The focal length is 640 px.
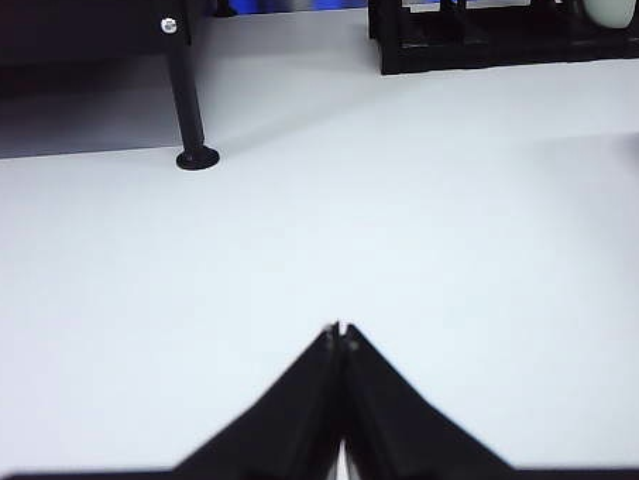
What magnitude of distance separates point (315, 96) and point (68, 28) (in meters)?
0.206

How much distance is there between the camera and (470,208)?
36.8 cm

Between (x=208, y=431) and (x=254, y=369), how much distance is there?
34mm

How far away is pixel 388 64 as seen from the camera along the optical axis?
1.772 ft

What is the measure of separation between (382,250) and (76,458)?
0.172 meters

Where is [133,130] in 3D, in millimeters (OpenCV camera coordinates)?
(-138, -81, 478)

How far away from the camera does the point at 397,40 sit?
53.3 centimetres

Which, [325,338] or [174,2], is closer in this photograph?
[325,338]

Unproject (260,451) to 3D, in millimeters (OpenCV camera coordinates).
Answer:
(-8, 27, 83)

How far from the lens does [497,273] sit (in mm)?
318

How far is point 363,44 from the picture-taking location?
24.02 inches

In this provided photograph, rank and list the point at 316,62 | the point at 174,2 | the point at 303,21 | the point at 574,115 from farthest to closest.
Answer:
the point at 303,21 → the point at 316,62 → the point at 574,115 → the point at 174,2

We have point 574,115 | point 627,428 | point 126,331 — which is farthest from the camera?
point 574,115

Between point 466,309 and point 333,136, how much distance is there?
197 millimetres

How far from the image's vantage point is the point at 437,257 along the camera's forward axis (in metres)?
0.332

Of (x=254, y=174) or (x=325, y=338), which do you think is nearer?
(x=325, y=338)

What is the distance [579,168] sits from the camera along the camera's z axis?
0.397 metres

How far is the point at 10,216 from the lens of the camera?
390 millimetres

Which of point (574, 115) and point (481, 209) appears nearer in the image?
point (481, 209)

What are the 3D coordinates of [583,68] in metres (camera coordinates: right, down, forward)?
(0.222, -0.145, 0.531)

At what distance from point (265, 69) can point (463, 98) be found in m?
0.180

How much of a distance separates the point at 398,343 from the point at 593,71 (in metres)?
0.360

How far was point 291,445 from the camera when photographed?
3.35 inches
